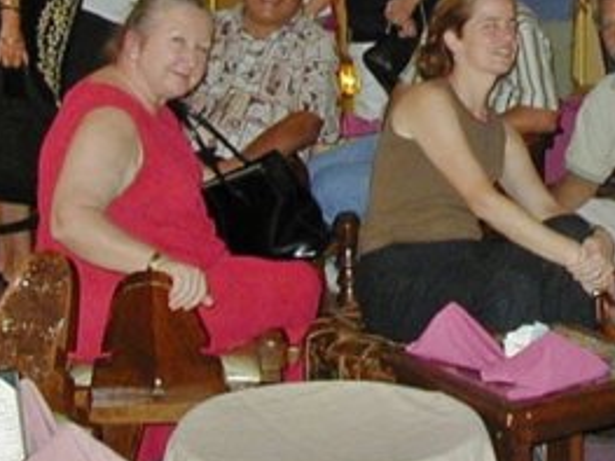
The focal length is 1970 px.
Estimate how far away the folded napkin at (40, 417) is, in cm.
298.0
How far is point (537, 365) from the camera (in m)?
3.508
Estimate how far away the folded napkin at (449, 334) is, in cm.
360.9
